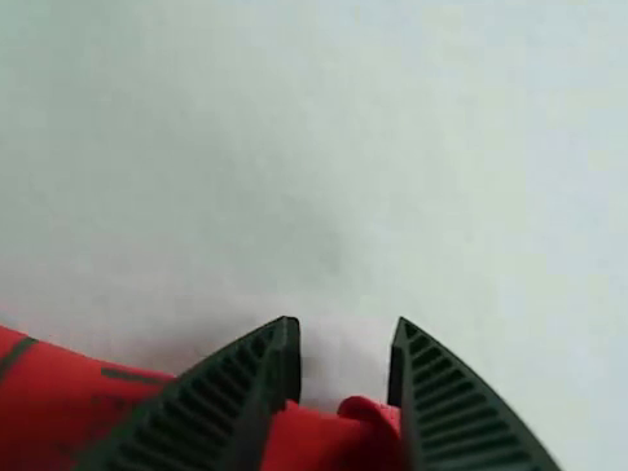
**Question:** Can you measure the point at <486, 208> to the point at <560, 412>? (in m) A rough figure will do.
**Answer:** 0.06m

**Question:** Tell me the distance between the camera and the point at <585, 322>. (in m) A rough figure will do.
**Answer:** 0.15m

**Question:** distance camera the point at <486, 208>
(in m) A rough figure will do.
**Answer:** 0.15m

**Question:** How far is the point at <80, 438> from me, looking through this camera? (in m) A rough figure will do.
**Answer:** 0.13m

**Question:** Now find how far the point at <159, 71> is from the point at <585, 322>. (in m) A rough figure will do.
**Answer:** 0.13m

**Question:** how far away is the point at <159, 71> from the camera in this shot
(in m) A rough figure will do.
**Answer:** 0.15m

